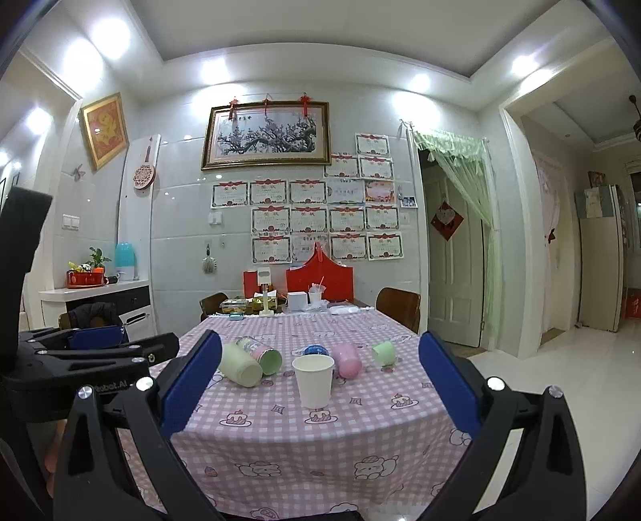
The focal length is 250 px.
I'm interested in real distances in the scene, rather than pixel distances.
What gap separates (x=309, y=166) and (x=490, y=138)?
1893mm

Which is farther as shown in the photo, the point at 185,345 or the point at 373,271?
the point at 373,271

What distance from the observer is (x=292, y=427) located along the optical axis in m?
0.333

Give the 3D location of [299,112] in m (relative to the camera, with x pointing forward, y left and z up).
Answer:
(1.690, 0.154, 1.166)

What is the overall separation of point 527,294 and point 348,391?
83.37 inches

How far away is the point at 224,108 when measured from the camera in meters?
1.619

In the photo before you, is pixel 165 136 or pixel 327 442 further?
pixel 165 136

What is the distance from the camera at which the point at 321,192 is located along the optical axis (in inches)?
68.08

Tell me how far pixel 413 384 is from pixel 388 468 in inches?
7.38

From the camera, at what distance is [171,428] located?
2.41 inches

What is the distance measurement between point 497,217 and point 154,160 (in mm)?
3072

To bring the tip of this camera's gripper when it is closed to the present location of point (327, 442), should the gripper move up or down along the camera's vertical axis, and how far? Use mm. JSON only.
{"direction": "down", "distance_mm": 241}

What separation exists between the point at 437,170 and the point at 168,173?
2.656 metres

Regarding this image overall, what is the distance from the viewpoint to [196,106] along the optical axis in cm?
159.9

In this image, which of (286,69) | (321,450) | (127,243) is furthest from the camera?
(286,69)

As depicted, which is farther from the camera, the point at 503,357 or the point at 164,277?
the point at 503,357

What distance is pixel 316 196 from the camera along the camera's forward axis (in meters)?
1.725

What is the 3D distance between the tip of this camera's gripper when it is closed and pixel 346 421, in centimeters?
31.7

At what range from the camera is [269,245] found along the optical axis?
1.687 meters

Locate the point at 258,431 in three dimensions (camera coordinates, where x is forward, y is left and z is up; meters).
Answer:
(0.317, 0.097, -0.269)

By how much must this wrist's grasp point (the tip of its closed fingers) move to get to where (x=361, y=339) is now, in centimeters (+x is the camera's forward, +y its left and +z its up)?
(64.7, -13.6, -21.7)

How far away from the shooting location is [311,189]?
5.647 feet

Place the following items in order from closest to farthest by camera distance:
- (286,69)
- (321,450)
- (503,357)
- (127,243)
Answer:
(321,450), (127,243), (286,69), (503,357)

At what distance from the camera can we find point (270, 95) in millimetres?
1675

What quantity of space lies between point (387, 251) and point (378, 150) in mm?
795

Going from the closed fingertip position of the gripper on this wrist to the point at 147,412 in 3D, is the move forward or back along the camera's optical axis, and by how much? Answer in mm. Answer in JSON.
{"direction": "back", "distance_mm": 78}

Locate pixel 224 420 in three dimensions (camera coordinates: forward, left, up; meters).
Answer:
(0.337, 0.162, -0.271)
